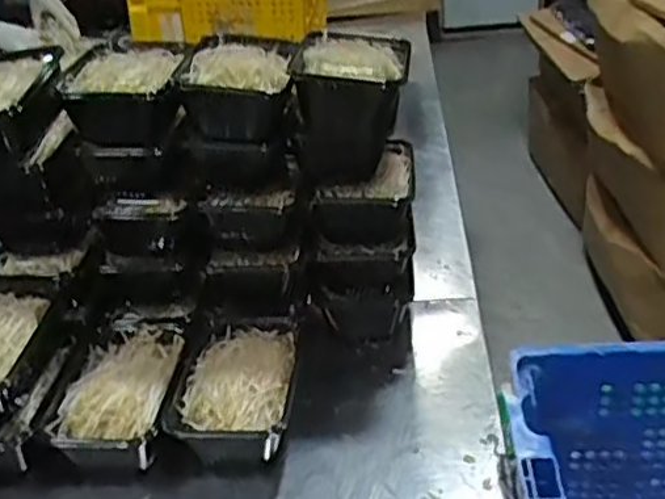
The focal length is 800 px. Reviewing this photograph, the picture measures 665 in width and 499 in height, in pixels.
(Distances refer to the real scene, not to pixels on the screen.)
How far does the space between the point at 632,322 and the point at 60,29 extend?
163.8 cm

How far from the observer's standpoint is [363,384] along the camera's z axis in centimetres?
88.7

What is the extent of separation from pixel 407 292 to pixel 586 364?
0.709ft

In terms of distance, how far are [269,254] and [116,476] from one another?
0.283 metres

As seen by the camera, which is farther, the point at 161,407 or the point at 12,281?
the point at 12,281

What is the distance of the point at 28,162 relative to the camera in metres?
0.864

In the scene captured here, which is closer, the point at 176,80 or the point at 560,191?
the point at 176,80

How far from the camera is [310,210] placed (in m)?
0.884

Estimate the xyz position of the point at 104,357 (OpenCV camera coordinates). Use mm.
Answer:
(-248, 118, 868)

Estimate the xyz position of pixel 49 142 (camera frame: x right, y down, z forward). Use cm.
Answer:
(-31.2, -11.8, 88.0)

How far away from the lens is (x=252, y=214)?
0.881 m

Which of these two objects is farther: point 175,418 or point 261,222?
point 261,222

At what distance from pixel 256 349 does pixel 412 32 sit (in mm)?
1064

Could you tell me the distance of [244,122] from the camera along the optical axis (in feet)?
2.677

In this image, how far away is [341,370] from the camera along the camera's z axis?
35.72 inches

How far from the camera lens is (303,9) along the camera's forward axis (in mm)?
1407

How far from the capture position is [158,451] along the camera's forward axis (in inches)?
31.86

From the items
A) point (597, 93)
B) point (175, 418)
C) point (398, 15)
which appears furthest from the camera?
point (597, 93)

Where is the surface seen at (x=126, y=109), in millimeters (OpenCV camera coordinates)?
(-211, -143, 819)

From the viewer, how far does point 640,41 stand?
1621 mm

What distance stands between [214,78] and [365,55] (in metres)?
0.156

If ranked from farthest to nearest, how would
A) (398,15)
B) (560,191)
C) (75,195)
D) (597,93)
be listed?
(560,191), (597,93), (398,15), (75,195)

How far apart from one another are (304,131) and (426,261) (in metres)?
0.318
